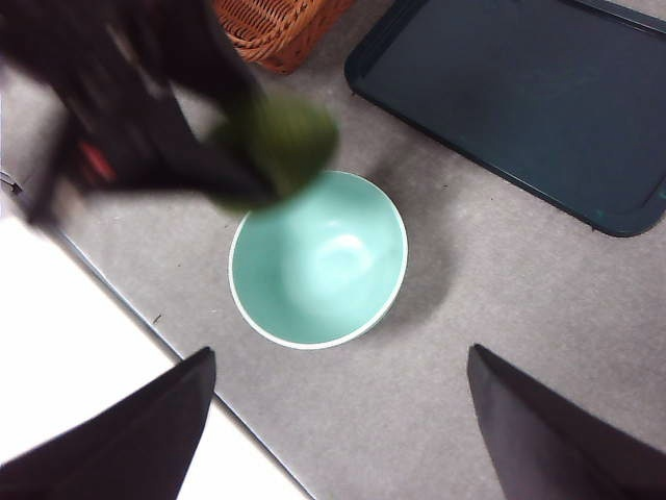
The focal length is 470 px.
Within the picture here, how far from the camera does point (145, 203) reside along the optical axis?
0.42 m

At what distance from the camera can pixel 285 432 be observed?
32.2 centimetres

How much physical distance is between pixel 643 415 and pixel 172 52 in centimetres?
31.6

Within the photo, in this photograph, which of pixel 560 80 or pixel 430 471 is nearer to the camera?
pixel 430 471

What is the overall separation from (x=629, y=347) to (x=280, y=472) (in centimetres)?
23.5

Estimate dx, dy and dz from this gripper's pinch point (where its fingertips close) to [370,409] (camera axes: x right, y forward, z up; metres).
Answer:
(0.019, 0.190, -0.078)

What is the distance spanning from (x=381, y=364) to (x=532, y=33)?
0.28m

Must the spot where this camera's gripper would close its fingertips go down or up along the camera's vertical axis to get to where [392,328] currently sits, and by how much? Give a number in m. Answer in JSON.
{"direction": "down", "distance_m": 0.026}

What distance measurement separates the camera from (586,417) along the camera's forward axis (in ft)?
0.28

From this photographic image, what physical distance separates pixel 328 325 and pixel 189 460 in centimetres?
21.0

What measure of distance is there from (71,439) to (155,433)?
0.050ft

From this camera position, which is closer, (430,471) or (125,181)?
(125,181)

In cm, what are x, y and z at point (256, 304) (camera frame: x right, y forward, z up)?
(-5.6, 30.9, -3.7)

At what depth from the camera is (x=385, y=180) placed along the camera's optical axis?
0.37 meters

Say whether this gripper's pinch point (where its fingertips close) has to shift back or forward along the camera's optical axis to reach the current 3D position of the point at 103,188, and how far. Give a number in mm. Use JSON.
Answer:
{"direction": "forward", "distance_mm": 59}

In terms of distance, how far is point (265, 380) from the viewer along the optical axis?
338mm

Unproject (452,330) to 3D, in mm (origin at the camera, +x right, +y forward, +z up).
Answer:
(75, 317, -56)

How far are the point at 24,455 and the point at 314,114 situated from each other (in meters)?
0.19

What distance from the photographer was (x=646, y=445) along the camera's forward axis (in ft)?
0.25

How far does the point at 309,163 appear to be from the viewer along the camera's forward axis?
0.748 feet

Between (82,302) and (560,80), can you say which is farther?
(82,302)

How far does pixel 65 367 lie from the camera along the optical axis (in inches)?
14.96

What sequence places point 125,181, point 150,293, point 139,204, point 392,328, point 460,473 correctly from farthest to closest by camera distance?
point 139,204, point 150,293, point 392,328, point 460,473, point 125,181

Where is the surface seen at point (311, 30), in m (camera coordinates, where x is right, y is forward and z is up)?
(-0.025, 0.399, 0.185)

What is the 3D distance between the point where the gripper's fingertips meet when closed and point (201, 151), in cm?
10.9

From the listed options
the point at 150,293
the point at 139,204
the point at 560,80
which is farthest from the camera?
the point at 139,204

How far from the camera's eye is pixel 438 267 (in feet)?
1.10
